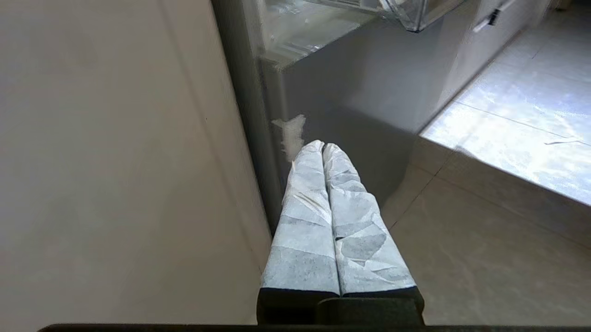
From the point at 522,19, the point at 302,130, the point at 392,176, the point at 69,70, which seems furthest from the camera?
the point at 522,19

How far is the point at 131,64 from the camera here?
0.39 metres

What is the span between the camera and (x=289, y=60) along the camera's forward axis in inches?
18.38

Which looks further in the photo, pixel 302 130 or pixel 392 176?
pixel 392 176

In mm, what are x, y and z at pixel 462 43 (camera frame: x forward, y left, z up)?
(1253, -702, 532)

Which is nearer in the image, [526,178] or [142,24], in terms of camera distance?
[142,24]

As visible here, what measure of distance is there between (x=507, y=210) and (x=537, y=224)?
0.10 meters

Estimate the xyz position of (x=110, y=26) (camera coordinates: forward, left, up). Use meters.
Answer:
(0.355, 0.222, 0.171)

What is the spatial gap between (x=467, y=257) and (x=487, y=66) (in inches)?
51.32

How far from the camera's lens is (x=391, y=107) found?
0.82 m

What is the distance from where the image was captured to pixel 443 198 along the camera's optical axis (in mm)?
1209

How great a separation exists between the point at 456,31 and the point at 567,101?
91.4 centimetres

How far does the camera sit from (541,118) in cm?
147.6

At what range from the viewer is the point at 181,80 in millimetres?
437

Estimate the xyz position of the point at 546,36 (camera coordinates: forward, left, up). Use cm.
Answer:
(199.8, -168.5, 89.5)

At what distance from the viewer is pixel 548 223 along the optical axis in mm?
1104

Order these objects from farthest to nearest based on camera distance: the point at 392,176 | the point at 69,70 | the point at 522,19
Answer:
the point at 522,19 → the point at 392,176 → the point at 69,70

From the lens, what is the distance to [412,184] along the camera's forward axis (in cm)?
126.9

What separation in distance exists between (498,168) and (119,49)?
144.0 centimetres

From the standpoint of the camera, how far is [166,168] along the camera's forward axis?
514mm

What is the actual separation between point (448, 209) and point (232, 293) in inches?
34.07

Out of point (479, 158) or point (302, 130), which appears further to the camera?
point (479, 158)

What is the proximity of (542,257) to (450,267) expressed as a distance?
0.33 metres
